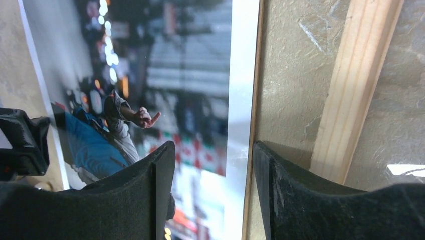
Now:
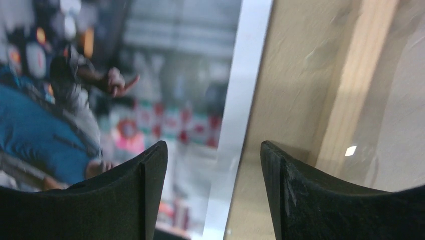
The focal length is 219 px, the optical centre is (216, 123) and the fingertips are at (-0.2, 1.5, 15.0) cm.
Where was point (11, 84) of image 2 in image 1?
[84, 119]
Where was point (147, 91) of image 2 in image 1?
[167, 125]
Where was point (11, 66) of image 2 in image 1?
[83, 107]
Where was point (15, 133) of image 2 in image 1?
[89, 154]
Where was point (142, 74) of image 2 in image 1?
[162, 111]
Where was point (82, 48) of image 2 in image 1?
[121, 92]
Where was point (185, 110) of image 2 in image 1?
[196, 141]
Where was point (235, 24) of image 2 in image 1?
[226, 66]
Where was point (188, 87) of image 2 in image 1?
[196, 121]
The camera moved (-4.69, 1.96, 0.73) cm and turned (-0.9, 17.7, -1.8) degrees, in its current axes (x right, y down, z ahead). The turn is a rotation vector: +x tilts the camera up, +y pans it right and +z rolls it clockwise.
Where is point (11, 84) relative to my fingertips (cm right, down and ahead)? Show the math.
Match in image 1: (84, 119)
Lens distortion: small
Without the rotation = (84, 119) rotated by (0.9, -17.7, 1.8) degrees = (-34, 107)
Disparity in x = -34 - 11 = -45 px
Pixels from centre = -34 - 216 = -250 px
Depth = (focal length * move right - pixels from centre * move ahead) / disparity = (219 * (-4.69) - (-250) * 0.73) / (-45) = (-1027.11 - (-182.5)) / (-45) = -844.61 / (-45) = 18.8 cm
Right of the camera: about -17.9 cm
Down from the camera: about -3.4 cm
From the fingertips = (right, down, depth) - fingertips = (-17.9, -3.4, 18.8) - (-0.2, 1.5, 15.0) = (-17.7, -4.9, 3.8) cm
Is that point where the fingertips would close? no
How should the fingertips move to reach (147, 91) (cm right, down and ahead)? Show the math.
Match in image 1: (167, 125)
Lens distortion: small
Without the rotation = (167, 125) rotated by (0.9, -17.7, 1.8) degrees = (88, 119)
Disparity in x = 88 - 147 = -59 px
Pixels from centre = 88 - 216 = -128 px
Depth = (focal length * move right - pixels from centre * move ahead) / disparity = (219 * (-4.69) - (-128) * 0.73) / (-59) = (-1027.11 - (-93.44)) / (-59) = -933.67 / (-59) = 15.8 cm
Right of the camera = (x - centre x) * depth / focal length = (147 - 216) * 15.8 / 219 = -5.0 cm
Down from the camera = (y - centre y) * depth / focal length = (91 - 123) * 15.8 / 219 = -2.3 cm
From the fingertips = (right, down, depth) - fingertips = (-5.0, -2.3, 15.8) - (-0.2, 1.5, 15.0) = (-4.8, -3.8, 0.8) cm
Is that point where the fingertips would close? no
